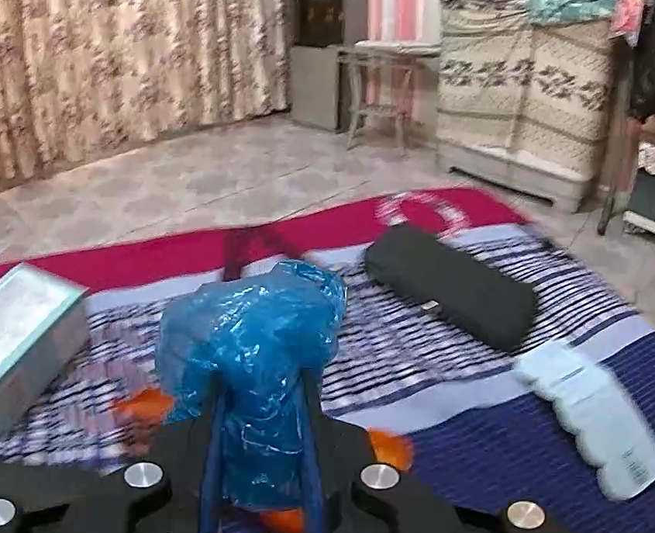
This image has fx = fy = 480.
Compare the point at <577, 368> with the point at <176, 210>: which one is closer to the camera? the point at <577, 368>
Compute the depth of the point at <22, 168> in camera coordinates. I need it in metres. roughly 1.93 m
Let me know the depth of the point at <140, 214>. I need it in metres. roughly 1.71 m
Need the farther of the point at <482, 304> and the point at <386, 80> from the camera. the point at <386, 80>
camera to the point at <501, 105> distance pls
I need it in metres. roughly 1.90 m
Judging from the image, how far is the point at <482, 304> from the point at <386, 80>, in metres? roughly 2.40 m
